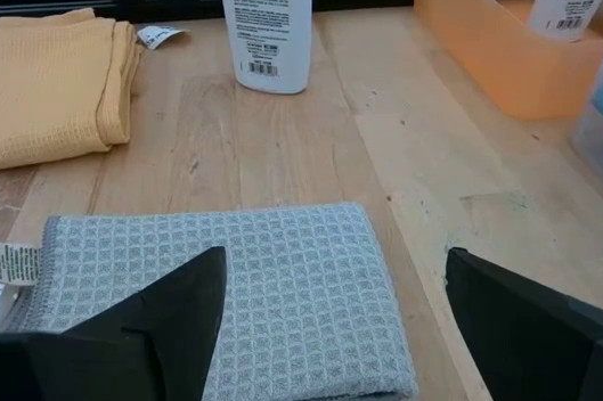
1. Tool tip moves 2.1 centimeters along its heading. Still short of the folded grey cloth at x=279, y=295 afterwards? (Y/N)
Y
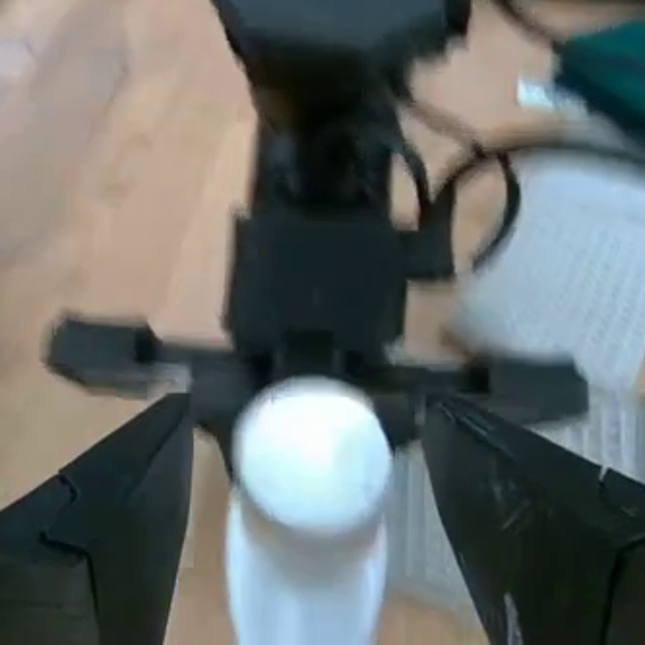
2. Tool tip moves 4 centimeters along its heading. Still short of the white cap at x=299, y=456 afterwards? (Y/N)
N
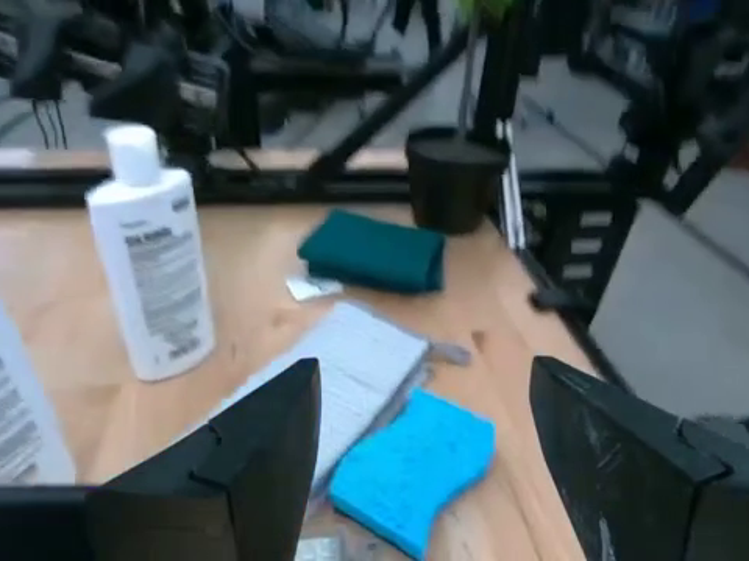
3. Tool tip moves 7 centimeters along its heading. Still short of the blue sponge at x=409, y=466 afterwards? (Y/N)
Y
